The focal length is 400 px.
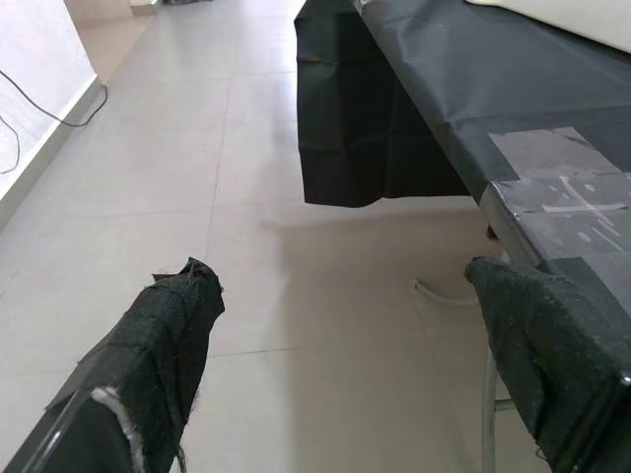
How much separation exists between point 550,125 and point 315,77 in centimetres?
64.6

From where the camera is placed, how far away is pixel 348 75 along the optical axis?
829 millimetres

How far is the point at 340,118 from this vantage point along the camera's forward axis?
2.943 ft

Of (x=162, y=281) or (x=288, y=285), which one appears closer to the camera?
(x=162, y=281)

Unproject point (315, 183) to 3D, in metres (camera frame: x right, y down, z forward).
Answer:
(-0.009, -0.137, 1.028)

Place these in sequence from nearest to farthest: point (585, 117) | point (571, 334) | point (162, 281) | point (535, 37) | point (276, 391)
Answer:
point (571, 334) → point (162, 281) → point (585, 117) → point (535, 37) → point (276, 391)

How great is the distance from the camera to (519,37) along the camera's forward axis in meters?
0.384

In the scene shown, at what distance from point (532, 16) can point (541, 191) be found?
299 mm

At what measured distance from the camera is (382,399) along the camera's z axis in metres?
0.845

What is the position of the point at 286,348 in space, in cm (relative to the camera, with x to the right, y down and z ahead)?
(-7.7, 25.7, 93.7)

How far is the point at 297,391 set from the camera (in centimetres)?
86.2

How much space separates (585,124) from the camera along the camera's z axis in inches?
10.62

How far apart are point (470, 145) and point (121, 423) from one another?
0.256 meters

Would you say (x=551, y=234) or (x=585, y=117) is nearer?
(x=551, y=234)

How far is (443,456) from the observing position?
30.17 inches

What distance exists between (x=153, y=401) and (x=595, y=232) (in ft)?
0.680

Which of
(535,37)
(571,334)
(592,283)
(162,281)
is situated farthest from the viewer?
(535,37)

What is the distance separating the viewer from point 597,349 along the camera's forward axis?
61mm

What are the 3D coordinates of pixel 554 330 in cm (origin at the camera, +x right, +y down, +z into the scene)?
(4.1, 1.6, 6.9)

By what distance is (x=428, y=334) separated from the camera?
0.959m

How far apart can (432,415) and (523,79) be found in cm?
70.0

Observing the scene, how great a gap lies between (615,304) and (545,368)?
0.121 m

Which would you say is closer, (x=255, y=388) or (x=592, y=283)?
(x=592, y=283)
